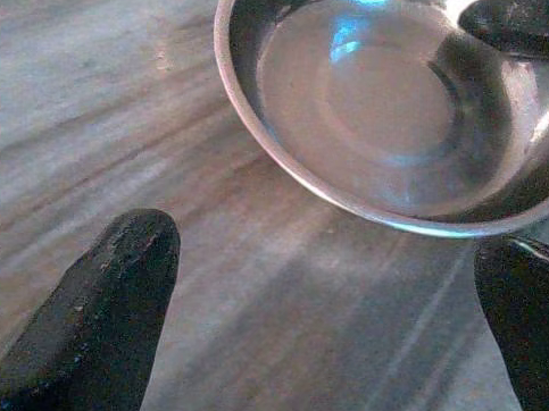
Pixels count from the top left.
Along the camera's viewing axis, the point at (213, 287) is 14.2 cm out.
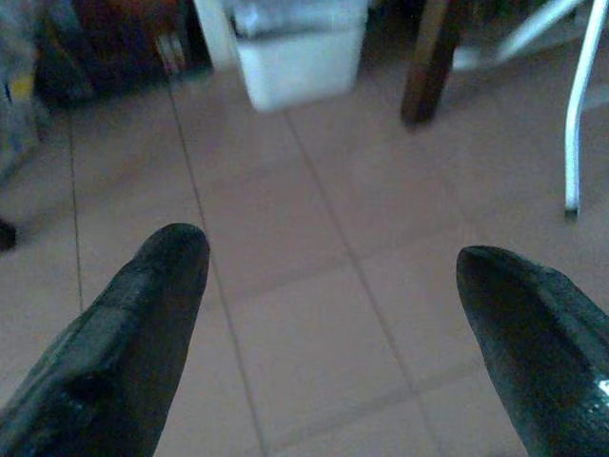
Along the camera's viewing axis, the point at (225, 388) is 71.3 cm out.
